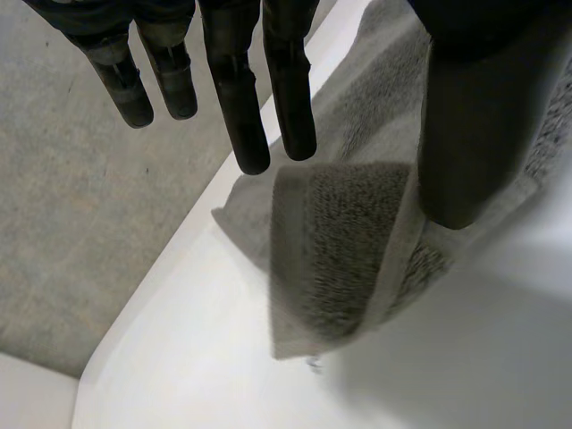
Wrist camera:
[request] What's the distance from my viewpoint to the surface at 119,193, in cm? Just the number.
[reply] 59.0
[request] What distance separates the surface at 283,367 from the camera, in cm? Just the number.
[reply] 22.3
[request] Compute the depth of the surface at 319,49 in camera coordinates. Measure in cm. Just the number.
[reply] 60.8
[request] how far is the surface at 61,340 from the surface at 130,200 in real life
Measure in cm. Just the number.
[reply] 25.9
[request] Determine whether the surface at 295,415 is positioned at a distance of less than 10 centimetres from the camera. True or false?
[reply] False.
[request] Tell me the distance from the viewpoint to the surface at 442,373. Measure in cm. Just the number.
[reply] 14.7
